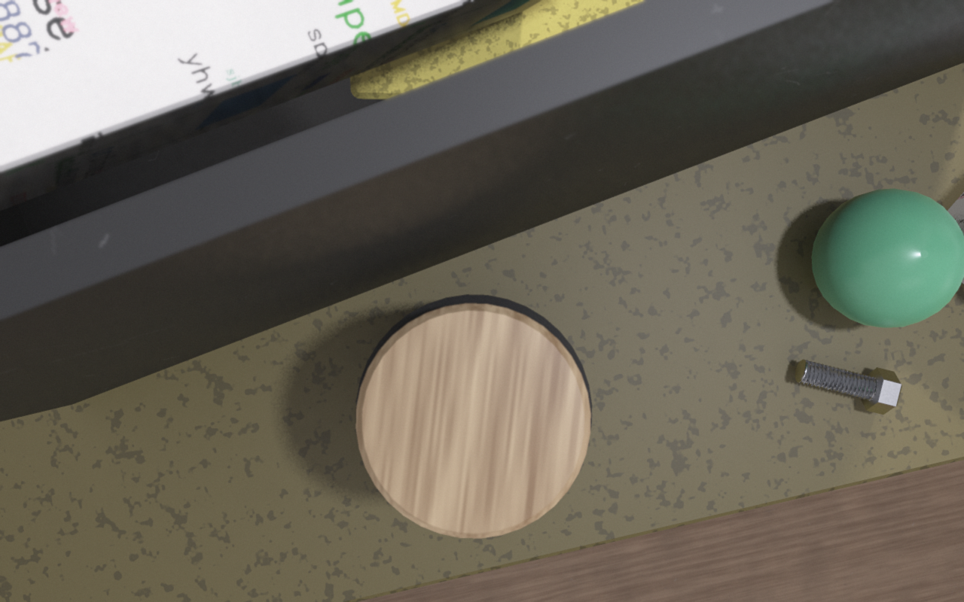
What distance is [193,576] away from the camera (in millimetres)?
335

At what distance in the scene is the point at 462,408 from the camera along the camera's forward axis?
22.5 cm

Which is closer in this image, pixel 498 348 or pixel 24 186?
pixel 24 186

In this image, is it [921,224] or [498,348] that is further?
[921,224]

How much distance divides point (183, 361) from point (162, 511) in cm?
6.3

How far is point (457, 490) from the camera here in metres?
0.225

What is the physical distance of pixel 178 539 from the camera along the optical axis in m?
0.335

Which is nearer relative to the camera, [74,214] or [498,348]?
[498,348]

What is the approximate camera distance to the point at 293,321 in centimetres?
33.6

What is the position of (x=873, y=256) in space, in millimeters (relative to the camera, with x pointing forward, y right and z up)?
(288, 138, 16)

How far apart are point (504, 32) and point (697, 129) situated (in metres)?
0.073

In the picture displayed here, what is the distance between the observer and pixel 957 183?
0.337m

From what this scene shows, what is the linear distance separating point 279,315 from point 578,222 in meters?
0.127

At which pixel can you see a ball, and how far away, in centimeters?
(889,258), 28.6 centimeters

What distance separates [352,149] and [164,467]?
262mm

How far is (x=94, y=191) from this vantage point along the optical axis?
0.333 meters

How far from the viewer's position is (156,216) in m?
0.116

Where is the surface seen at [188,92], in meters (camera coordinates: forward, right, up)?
(0.145, -0.052, 0.037)
